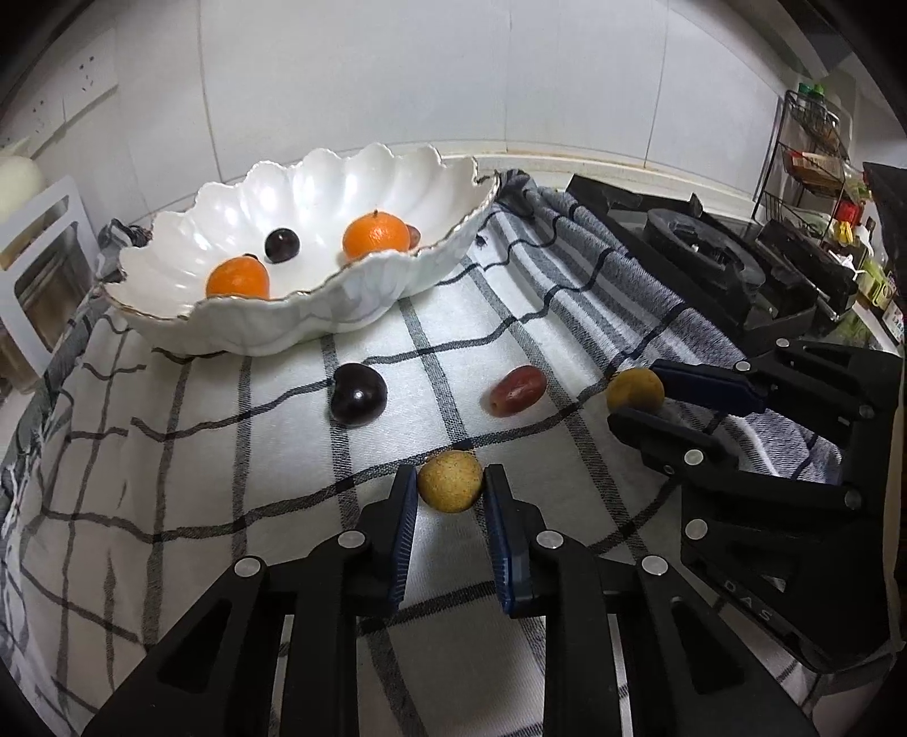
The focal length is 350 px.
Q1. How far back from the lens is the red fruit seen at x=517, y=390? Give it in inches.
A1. The red fruit seen at x=517, y=390 is at a depth of 6.3 in.

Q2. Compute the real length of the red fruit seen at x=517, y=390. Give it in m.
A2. Taking its longest dimension, the red fruit seen at x=517, y=390 measures about 0.033 m.

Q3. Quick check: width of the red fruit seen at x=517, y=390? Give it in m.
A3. The real width of the red fruit seen at x=517, y=390 is roughly 0.019 m.

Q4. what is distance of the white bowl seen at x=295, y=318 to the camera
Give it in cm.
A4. From where the picture was taken, the white bowl seen at x=295, y=318 is about 13.7 cm away.

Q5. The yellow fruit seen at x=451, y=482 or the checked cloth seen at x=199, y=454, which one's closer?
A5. The nearer to the camera, of the checked cloth seen at x=199, y=454 and the yellow fruit seen at x=451, y=482, is the yellow fruit.

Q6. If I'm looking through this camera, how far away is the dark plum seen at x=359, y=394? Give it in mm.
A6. The distance from the camera to the dark plum seen at x=359, y=394 is 147 mm.

